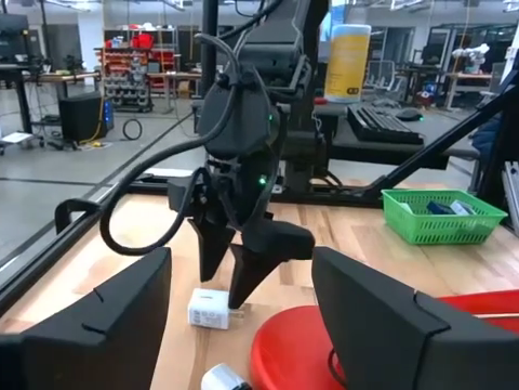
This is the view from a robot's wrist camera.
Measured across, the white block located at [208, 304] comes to 4.2 cm.
